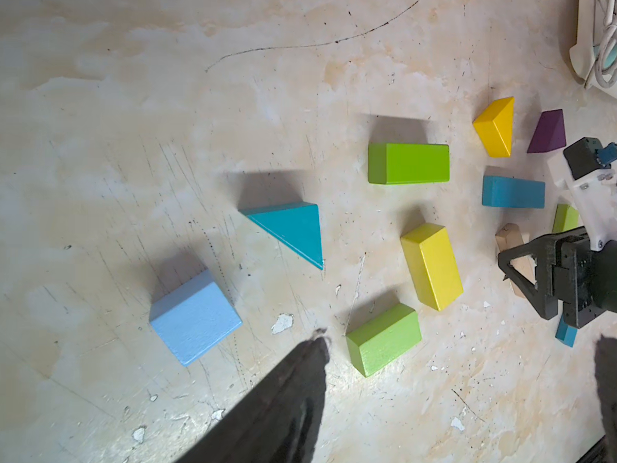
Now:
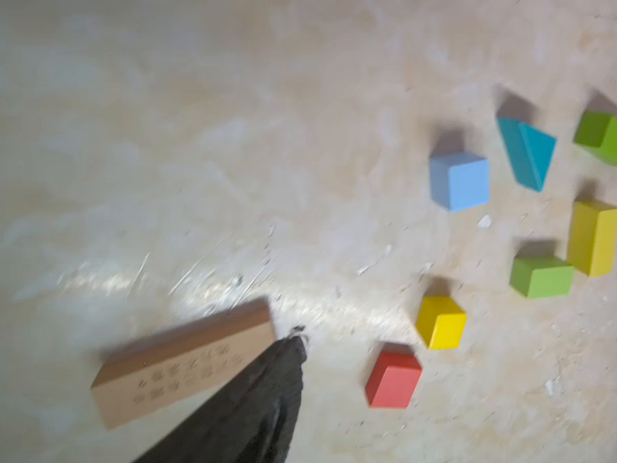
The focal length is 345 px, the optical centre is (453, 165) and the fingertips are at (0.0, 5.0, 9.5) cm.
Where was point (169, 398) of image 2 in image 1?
out of view
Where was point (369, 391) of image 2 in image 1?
out of view
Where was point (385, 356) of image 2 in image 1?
out of view
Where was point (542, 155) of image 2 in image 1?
[301, 235]
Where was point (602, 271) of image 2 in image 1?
[456, 293]
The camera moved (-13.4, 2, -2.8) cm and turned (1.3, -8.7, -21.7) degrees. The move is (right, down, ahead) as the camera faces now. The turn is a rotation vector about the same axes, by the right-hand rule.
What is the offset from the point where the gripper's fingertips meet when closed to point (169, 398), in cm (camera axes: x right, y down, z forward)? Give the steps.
Match in image 1: out of view, so can't triangulate
Depth ≈ 17.6 cm
Right of the camera ≈ -14.6 cm
Down from the camera ≈ 11.2 cm
Offset = (right, down, depth) − fingertips = (-14.6, 11.2, 17.6) − (0.0, 5.0, 9.5) = (-14.6, 6.2, 8.1) cm
Between the fingers? no
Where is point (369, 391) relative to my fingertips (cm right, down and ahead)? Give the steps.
Match in image 1: out of view, so can't triangulate
Depth ≈ 24.3 cm
Right of the camera ≈ -6.0 cm
Down from the camera ≈ 14.9 cm
Offset = (right, down, depth) − fingertips = (-6.0, 14.9, 24.3) − (0.0, 5.0, 9.5) = (-6.0, 9.9, 14.8) cm
Between the fingers? no
